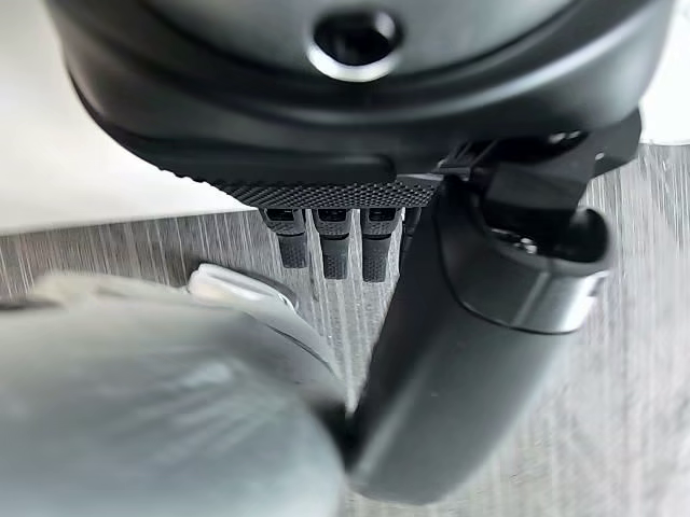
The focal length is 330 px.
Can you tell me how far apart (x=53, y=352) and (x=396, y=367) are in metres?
0.08

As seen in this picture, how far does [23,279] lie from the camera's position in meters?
0.48

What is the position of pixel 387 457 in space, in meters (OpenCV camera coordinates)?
(0.007, 0.049, 0.086)

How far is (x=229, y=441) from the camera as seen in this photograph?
0.251 feet

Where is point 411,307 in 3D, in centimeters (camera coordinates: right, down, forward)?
(1.0, 0.7, 6.7)

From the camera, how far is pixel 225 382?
0.289 ft

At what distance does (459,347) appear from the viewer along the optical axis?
6.3 centimetres

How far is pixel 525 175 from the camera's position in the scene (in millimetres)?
53

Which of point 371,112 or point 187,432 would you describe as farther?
point 187,432

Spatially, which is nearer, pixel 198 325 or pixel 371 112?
pixel 371 112

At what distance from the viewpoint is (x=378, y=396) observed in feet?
0.26

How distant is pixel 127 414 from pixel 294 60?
0.08m

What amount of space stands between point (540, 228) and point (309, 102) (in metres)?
0.04

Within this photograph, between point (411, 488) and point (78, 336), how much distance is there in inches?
3.85

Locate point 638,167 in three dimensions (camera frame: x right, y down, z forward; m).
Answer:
(0.571, -0.213, 0.668)

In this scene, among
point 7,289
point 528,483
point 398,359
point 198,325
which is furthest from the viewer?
point 528,483

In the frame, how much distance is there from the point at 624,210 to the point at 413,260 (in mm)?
810

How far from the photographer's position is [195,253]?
1.767 feet

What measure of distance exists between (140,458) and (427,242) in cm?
7.1

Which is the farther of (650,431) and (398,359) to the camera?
(650,431)

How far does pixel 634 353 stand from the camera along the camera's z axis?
2.268 feet

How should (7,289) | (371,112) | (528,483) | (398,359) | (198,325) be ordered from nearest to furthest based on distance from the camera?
1. (371,112)
2. (398,359)
3. (198,325)
4. (7,289)
5. (528,483)

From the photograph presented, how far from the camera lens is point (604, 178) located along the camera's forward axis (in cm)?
65.2
